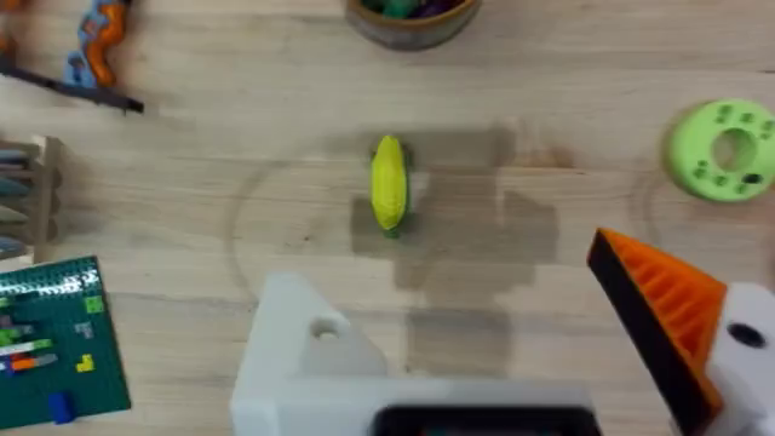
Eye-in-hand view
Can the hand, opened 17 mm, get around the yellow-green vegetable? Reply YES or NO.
NO

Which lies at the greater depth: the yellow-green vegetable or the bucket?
the yellow-green vegetable

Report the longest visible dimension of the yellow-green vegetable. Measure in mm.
about 91 mm

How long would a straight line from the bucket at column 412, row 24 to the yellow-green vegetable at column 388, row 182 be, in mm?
about 131 mm

